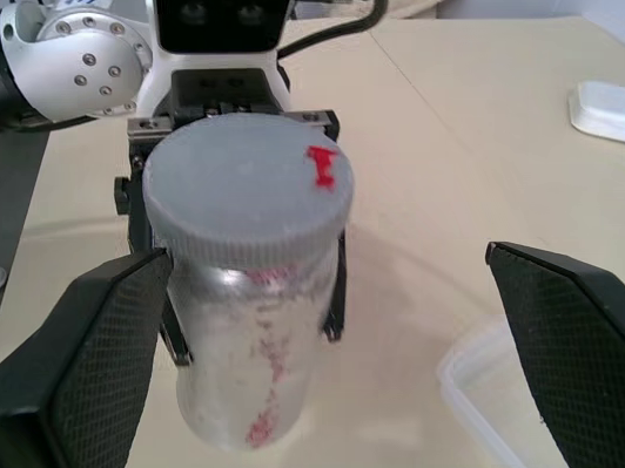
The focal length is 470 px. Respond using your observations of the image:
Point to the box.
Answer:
(491, 409)

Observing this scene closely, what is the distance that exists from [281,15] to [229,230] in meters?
0.092

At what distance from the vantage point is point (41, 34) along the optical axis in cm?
19.3

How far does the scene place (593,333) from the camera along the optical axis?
71mm

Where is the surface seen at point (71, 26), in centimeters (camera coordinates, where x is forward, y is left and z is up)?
(19.1, 10.3, 8.9)

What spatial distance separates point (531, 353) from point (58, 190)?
37.7 centimetres

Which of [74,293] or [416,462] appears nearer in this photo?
[74,293]

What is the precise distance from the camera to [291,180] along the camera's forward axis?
105mm

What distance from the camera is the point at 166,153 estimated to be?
0.109 m

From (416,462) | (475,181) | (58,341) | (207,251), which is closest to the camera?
(58,341)

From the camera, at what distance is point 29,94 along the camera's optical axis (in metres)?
0.201

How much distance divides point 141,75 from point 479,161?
0.346 m

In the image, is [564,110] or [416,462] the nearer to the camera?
[416,462]

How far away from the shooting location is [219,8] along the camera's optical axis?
143mm

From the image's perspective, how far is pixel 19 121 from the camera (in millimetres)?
218

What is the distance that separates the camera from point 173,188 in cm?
10.1

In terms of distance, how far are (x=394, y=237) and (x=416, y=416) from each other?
0.469 feet

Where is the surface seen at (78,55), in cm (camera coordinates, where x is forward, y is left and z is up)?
(19.5, 10.2, 7.8)
